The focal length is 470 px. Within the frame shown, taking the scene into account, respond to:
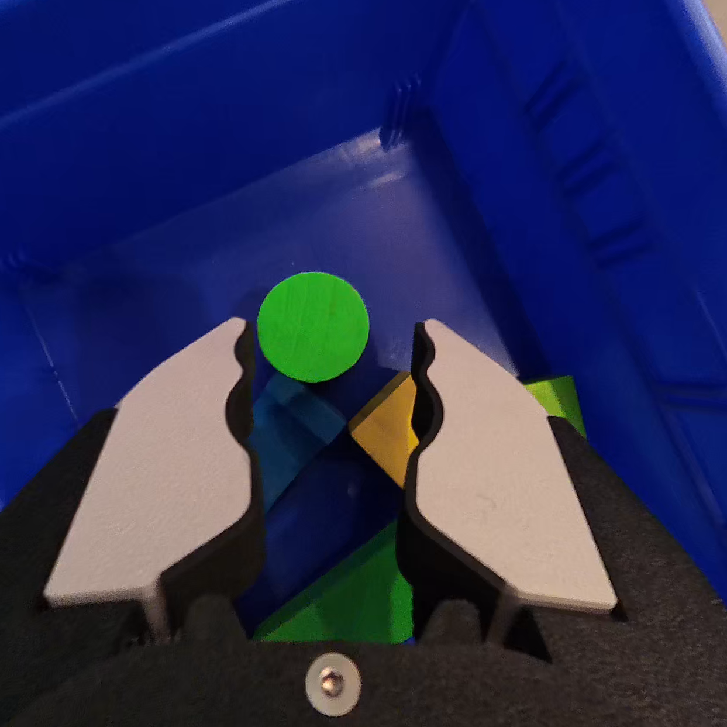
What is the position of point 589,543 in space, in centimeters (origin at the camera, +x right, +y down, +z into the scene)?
(3.3, 2.6, 7.2)

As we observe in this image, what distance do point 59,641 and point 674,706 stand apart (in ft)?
0.231

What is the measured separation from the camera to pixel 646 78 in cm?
10.8

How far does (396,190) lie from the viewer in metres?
0.193

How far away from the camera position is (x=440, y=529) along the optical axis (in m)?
0.072

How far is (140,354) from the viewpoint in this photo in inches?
7.31

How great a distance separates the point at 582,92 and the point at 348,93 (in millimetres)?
78

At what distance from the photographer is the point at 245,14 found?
11.5cm

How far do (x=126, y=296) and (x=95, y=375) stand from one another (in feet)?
0.111

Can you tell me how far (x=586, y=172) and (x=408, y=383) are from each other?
0.082 m

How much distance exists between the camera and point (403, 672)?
0.051 m

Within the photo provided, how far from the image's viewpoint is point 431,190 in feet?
0.637

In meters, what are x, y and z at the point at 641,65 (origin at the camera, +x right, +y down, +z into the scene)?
(0.062, -0.067, 0.108)

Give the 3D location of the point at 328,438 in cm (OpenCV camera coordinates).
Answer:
(-1.2, 2.5, 16.0)

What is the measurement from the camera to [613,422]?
0.568 feet

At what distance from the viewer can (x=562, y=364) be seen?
0.186 m
